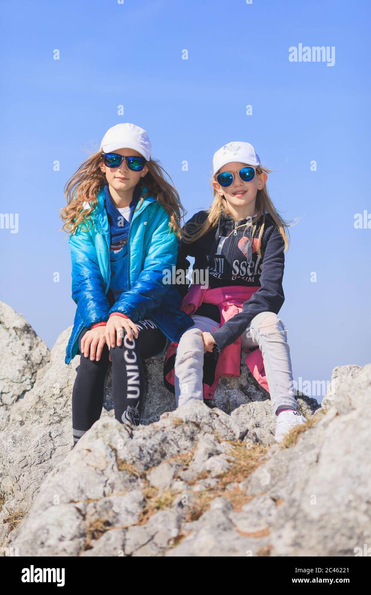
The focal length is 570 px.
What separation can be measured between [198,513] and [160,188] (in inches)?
151

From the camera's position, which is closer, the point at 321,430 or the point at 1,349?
the point at 321,430

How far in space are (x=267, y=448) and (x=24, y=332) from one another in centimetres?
443

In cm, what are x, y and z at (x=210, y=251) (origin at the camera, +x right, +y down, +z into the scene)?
(27, -50, 615)

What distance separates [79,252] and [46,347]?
2.14 meters

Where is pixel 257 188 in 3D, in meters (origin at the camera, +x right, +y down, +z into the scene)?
(0.78, -1.19, 6.18)

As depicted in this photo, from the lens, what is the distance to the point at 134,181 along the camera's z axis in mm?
5980

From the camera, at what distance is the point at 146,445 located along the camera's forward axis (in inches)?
158

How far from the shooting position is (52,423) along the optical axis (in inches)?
251

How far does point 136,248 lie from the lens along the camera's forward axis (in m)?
5.87

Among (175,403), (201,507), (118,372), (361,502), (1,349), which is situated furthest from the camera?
(1,349)

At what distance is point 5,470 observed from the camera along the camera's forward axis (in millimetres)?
6285

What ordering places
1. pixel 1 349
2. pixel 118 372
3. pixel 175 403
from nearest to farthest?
pixel 118 372, pixel 175 403, pixel 1 349

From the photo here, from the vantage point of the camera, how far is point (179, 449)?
412 centimetres

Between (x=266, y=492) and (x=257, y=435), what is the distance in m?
1.11

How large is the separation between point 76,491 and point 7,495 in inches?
117

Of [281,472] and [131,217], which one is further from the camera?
[131,217]

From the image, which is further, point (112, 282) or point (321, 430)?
point (112, 282)

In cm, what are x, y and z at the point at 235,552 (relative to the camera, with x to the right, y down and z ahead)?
(26, 130, 290)

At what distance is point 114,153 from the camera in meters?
5.84

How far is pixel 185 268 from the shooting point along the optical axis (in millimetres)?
6297

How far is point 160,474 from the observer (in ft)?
12.5
